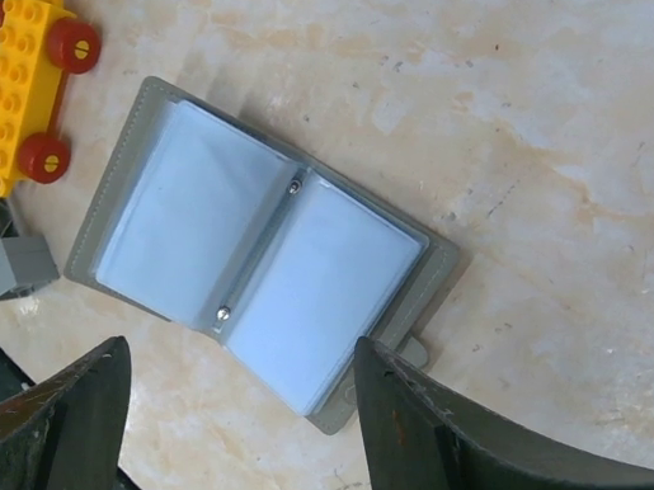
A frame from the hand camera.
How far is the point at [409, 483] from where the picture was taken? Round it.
10 cm
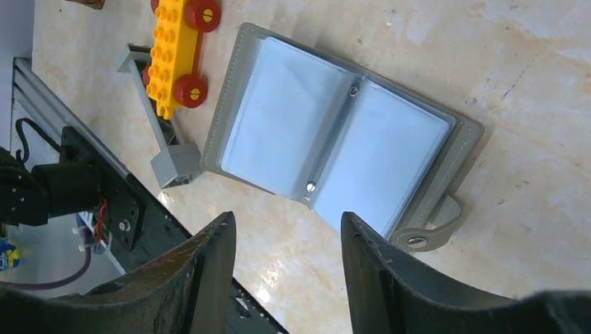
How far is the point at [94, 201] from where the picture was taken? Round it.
43 cm
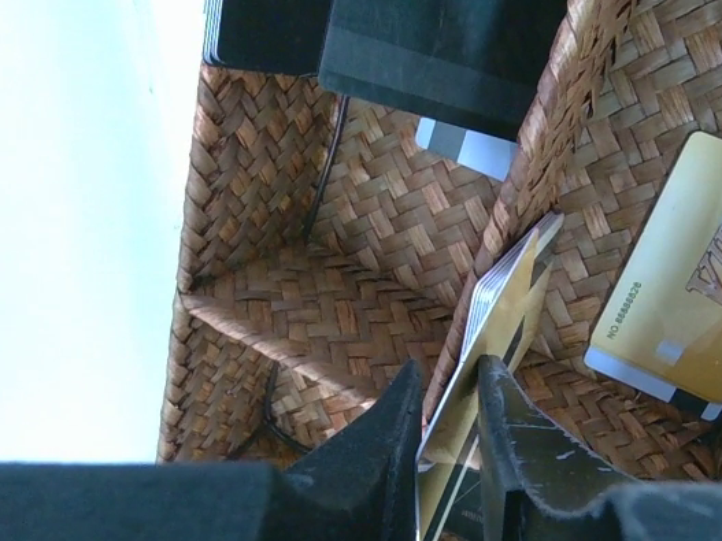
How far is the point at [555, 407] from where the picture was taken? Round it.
21 cm
